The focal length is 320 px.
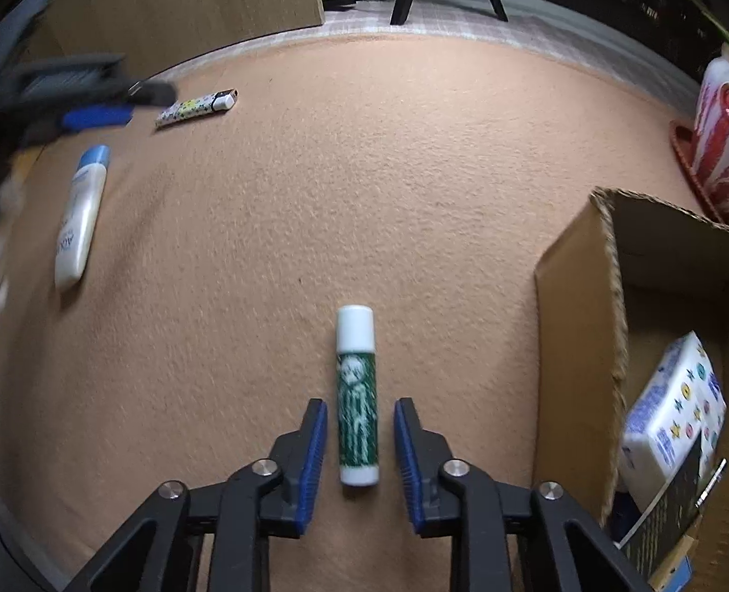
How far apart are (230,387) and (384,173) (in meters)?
0.136

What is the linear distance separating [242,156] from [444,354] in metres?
0.171

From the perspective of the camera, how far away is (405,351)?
13.3 centimetres

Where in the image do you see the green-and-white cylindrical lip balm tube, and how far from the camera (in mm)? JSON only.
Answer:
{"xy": [356, 396], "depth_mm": 114}

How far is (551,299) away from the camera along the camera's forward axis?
0.381 feet

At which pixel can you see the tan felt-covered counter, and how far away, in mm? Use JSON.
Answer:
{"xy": [358, 188], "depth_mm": 162}

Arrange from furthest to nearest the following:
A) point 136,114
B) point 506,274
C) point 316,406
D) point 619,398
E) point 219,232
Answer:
point 136,114, point 219,232, point 506,274, point 316,406, point 619,398

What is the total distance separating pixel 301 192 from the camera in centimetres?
16.5

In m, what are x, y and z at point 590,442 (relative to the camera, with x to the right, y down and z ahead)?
(0.068, 0.042, 0.069)

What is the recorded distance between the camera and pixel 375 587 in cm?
9.8

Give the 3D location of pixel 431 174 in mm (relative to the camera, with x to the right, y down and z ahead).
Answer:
(36, -67, 161)

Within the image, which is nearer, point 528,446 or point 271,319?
point 528,446

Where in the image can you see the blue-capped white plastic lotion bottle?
[79, 218]

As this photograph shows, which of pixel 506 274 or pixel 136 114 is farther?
pixel 136 114

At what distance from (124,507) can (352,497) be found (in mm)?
148

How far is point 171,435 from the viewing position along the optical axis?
13.0 centimetres

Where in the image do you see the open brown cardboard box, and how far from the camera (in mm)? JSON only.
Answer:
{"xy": [575, 341], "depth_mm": 92}

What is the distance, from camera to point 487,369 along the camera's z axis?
12.7cm

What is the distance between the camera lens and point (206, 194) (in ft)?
0.573

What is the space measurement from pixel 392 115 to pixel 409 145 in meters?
0.031

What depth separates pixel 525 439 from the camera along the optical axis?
0.115 meters
